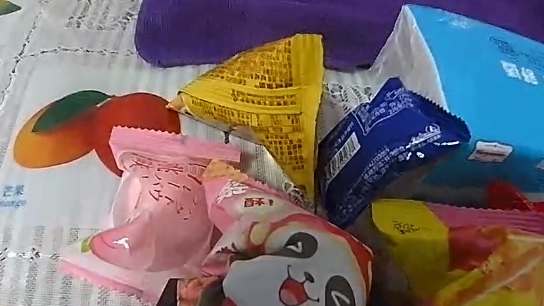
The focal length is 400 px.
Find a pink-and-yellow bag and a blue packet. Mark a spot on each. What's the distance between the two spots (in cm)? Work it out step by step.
Pink-and-yellow bag: pixel (508, 289), depth ≈ 9.4 cm
Blue packet: pixel (376, 145), depth ≈ 14.3 cm
Offset across the image ≈ 5.1 cm
Depth offset = 14.3 − 9.4 = 4.9 cm
Distance = √(offset across the image² + depth offset²) = √(5.1² + 4.9²) = 7.1 cm
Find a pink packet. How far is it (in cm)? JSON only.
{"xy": [153, 217], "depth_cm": 13.1}
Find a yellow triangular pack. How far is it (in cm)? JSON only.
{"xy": [271, 99], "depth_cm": 13.8}
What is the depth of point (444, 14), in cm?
16.8
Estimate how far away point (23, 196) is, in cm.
15.2
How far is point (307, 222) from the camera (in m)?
0.105
